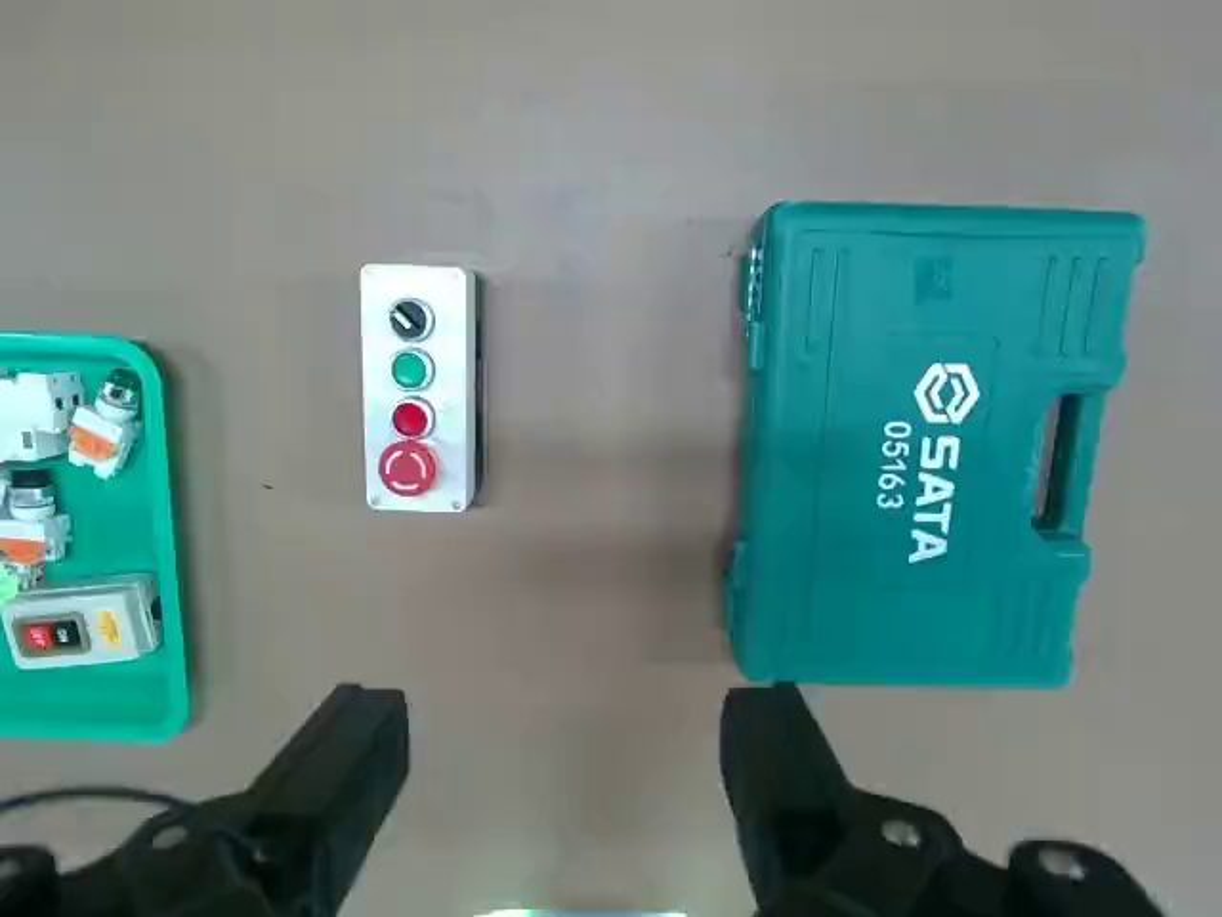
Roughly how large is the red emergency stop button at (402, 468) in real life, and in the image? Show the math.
Real size ≈ 4.0 cm
Opposite edges: (379, 468), (438, 468)
Size in the image = 438 - 379 = 59 px
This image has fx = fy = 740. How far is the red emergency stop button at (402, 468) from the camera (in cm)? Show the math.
Distance from the camera = focal length · real size / size in the image = 740 · 4.0 / 59 = 50.2 cm
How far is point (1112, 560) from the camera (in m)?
0.60
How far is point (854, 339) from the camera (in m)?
0.49
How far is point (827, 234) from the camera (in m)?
0.48
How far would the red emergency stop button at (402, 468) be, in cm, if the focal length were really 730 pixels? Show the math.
Distance from the camera = focal length · real size / size in the image = 730 · 4.0 / 59 = 49.5 cm
